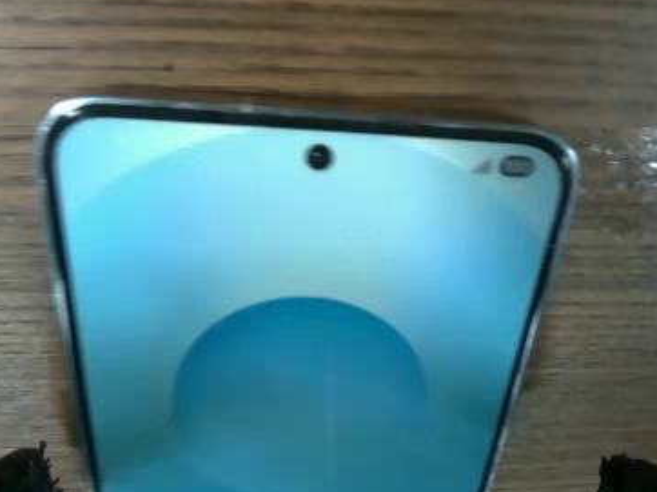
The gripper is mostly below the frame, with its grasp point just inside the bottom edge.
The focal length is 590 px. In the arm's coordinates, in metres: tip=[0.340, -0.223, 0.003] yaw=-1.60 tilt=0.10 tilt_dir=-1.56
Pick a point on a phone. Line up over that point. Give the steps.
Phone: at (307, 251)
Spot straight below the gripper: (329, 457)
Gap right in the image ~ -0.004 m
Gap up in the image ~ 0.040 m
Image right, in the arm's axes = (cos(yaw), sin(yaw)) = (cos(-1.60), sin(-1.60)) = (-0.029, -1.000)
Image up, in the arm's axes = (-sin(yaw), cos(yaw)) = (1.000, -0.029)
Move = gap right * image right + gap up * image up = -0.004 * (-0.029, -1.000) + 0.040 * (1.000, -0.029) = (0.040, 0.003) m
Goal = tip + move = (0.340, -0.223) + (0.040, 0.003) = (0.380, -0.220) m
Length of the move = sqrt(0.040**2 + 0.003**2) = 0.040 m
Lined up already (within 0.02 m)? 0.040 >= 0.02, so no
